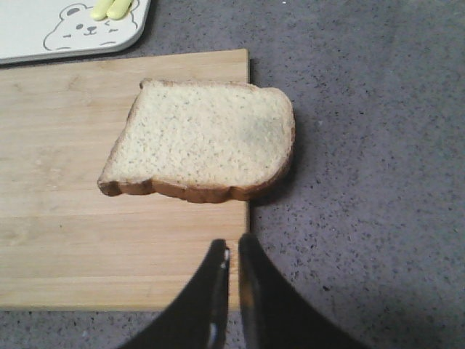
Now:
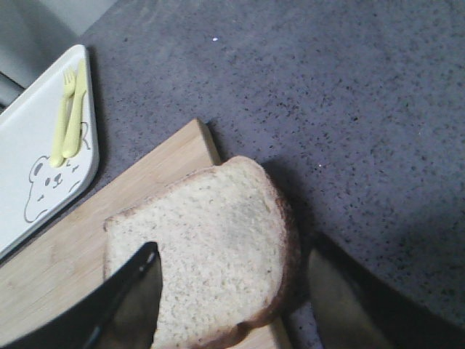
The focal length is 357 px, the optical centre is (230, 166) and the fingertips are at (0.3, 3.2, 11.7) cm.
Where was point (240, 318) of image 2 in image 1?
[234, 183]
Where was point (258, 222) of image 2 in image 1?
[272, 136]
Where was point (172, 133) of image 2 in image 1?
[220, 49]
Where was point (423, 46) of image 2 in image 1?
[428, 92]
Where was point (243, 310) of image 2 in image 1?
[238, 180]
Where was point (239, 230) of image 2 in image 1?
[256, 134]
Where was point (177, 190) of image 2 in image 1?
[217, 88]
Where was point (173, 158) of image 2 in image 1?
[214, 67]
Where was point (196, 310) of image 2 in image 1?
[201, 167]
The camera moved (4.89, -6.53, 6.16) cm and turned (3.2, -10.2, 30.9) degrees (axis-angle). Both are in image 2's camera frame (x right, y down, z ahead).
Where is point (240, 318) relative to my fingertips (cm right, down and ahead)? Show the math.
Same point in image 1: (234, 183)
Lens distortion: small
With the camera's turn undone = (234, 183) rotated by (-3.2, 10.2, -30.9) degrees = (309, 181)
Parallax in y = 181 − 318 = -137 px
Pixels from centre = 181 − 166 = 15 px
Depth = (focal length × move down − pixels from centre × move ahead) ÷ parallax = (357 × (-6.53) − 15 × 6.16) ÷ (-137) = (-2331.21 − 92.4) ÷ (-137) = -2423.61 ÷ (-137) = 17.7 cm
Right of the camera = (x − centre x) × depth ÷ focal length = (240 − 230) × 17.7 ÷ 357 = 0.5 cm
Down from the camera = (y − centre y) × depth ÷ focal length = (318 − 166) × 17.7 ÷ 357 = 7.5 cm
Offset = (right, down, depth) − fingertips = (0.5, 7.5, 17.7) − (0.3, 3.2, 11.7) = (0.2, 4.3, 6.0) cm
If I closed now, would that point be between the fingertips? no
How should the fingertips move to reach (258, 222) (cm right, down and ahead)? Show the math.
Same point in image 1: (272, 136)
Lens distortion: small
With the camera's turn undone = (272, 136) rotated by (-3.2, 10.2, -30.9) degrees = (318, 120)
Parallax in y = 120 − 222 = -102 px
Pixels from centre = 120 − 166 = -46 px
Depth = (focal length × move down − pixels from centre × move ahead) ÷ parallax = (357 × (-6.53) − (-46) × 6.16) ÷ (-102) = (-2331.21 − (-283.36)) ÷ (-102) = -2047.85 ÷ (-102) = 20.1 cm
Right of the camera = (x − centre x) × depth ÷ focal length = (258 − 230) × 20.1 ÷ 357 = 1.6 cm
Down from the camera = (y − centre y) × depth ÷ focal length = (222 − 166) × 20.1 ÷ 357 = 3.2 cm
Offset = (right, down, depth) − fingertips = (1.6, 3.2, 20.1) − (0.3, 3.2, 11.7) = (1.3, 0.0, 8.4) cm
If I closed now, would that point be between the fingertips? no
